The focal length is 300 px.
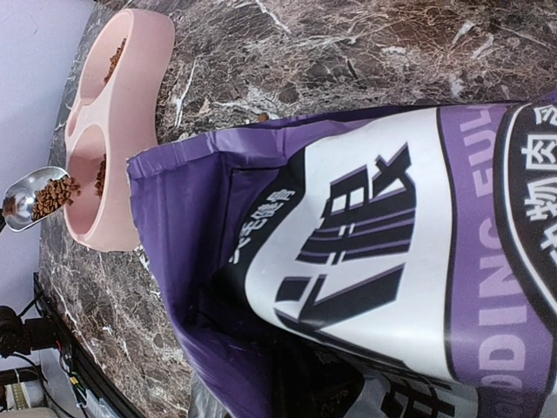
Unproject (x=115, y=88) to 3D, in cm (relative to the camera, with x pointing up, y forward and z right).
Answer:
(12.3, 25.9, -15.8)

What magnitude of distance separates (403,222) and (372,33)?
0.169 metres

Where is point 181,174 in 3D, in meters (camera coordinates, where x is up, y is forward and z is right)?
(0.013, 0.106, -0.033)

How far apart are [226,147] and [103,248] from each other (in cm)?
24.0

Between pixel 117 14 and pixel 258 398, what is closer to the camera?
pixel 258 398

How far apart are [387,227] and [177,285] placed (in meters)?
0.062

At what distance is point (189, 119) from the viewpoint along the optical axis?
0.261 meters

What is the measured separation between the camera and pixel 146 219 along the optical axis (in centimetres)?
9.5

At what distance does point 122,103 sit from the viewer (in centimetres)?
26.4

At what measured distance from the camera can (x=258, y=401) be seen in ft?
0.237

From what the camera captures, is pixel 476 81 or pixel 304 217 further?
pixel 476 81

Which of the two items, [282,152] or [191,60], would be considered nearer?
[282,152]

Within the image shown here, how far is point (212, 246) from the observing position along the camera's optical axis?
0.099 m

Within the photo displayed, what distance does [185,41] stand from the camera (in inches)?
10.97

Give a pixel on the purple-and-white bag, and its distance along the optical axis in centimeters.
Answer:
[374, 236], 6.3 centimeters

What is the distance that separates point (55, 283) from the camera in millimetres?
462

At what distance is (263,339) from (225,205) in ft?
0.165

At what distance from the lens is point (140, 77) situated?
27.4 centimetres
